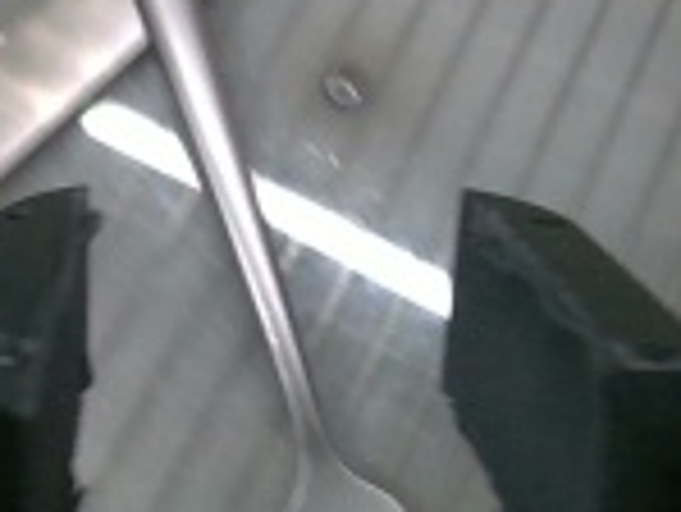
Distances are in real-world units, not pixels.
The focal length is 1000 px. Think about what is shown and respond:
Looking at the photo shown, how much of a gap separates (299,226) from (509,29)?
0.056 metres

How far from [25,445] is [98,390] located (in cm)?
10.3

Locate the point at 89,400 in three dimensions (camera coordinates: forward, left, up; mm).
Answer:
(167, 43, -25)

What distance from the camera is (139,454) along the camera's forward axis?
0.166 m

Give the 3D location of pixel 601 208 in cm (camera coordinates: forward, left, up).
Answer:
(18.6, -4.5, 0.9)

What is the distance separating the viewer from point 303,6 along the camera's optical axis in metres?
0.189

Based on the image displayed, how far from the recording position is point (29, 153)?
0.175 meters

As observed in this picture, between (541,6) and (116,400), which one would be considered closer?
(116,400)

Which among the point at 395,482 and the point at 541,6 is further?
the point at 541,6

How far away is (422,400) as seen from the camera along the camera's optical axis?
17.4cm

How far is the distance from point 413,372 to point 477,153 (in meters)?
0.042

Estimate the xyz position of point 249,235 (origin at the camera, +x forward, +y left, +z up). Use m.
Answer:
(0.175, 0.016, 0.004)

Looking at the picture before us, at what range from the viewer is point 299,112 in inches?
7.22

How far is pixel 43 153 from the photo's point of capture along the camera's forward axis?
175mm

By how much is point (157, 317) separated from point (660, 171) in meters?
0.093

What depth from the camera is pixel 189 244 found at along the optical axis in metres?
0.175

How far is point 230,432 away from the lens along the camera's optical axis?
0.169 meters

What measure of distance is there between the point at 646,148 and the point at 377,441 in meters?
0.072

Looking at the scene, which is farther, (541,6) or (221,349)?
(541,6)

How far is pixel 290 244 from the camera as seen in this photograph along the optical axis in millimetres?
178

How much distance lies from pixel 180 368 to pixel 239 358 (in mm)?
10
